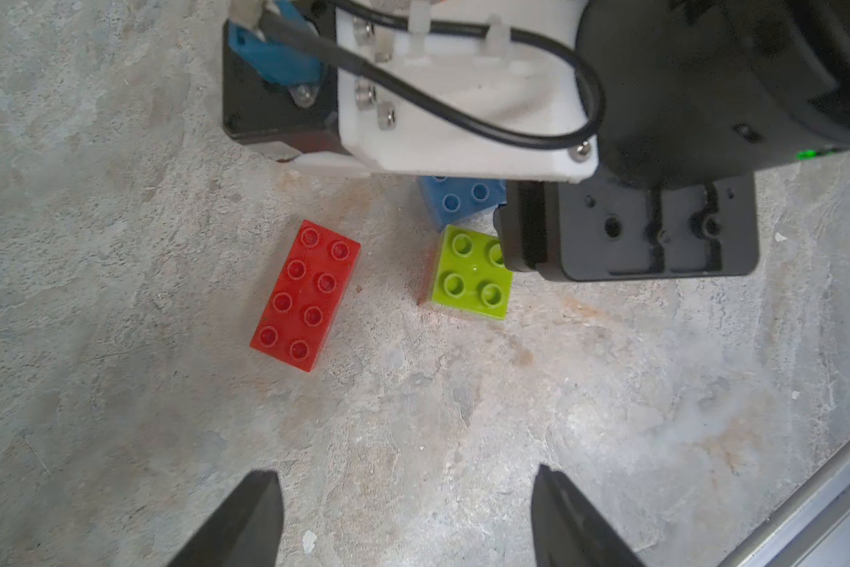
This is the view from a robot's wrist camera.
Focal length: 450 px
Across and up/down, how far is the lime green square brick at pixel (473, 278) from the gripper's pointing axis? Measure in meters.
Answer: 0.029 right; 0.020 down
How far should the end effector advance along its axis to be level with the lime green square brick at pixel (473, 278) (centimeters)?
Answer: 10.9
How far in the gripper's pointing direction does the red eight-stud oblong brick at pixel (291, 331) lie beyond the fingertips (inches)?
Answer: 4.2
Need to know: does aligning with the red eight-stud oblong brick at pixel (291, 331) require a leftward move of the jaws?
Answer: yes
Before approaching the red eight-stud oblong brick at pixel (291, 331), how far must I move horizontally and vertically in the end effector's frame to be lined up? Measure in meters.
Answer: 0.056 left; 0.046 down
